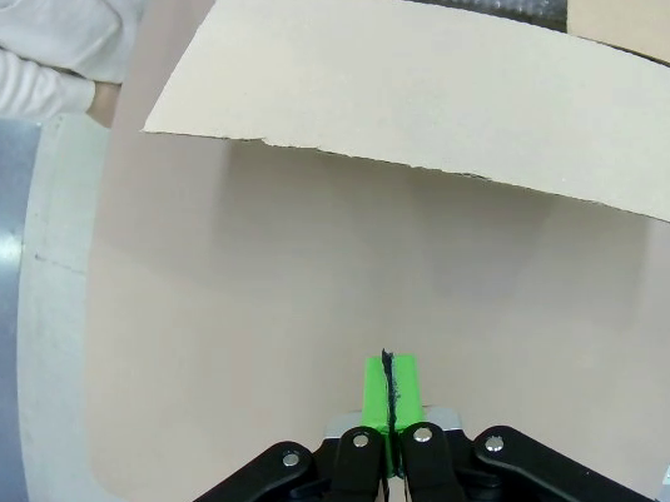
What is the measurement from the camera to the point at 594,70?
0.218 meters

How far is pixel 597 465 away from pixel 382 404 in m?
0.343

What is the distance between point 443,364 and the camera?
35.2 cm

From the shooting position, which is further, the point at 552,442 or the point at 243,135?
the point at 552,442

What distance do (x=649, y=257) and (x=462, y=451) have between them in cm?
32.6

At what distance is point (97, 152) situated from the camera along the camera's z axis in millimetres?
1373

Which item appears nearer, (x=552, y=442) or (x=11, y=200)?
(x=552, y=442)

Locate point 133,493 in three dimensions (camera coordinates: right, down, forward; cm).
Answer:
(-21.8, 25.9, 40.6)

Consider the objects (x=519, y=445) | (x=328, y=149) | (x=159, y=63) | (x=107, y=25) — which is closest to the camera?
(x=519, y=445)

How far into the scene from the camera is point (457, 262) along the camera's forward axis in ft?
1.144

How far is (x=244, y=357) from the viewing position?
37.8 cm

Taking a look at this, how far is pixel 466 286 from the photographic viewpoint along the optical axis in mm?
348

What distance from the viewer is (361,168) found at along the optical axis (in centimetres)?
35.8

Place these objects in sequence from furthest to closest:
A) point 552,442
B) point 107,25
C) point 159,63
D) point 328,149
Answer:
point 107,25
point 159,63
point 552,442
point 328,149

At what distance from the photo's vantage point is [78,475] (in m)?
1.422

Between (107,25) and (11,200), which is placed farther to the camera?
(11,200)

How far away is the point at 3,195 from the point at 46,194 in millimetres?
291

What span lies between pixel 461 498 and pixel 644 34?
300mm

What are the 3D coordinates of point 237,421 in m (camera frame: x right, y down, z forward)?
(-0.088, 0.152, 0.381)

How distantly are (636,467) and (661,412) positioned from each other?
0.058 meters

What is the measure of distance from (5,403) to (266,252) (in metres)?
1.900

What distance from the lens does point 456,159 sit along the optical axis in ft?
0.642

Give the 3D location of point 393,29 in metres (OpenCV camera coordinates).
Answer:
(0.032, -0.125, 0.234)
